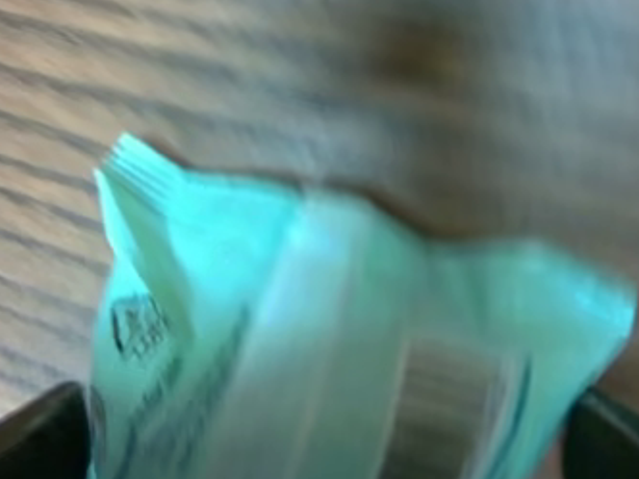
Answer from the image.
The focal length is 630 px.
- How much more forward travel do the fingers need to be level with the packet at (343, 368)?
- 0.012 m.
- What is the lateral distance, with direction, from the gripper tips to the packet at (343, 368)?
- Right: 0.004 m.
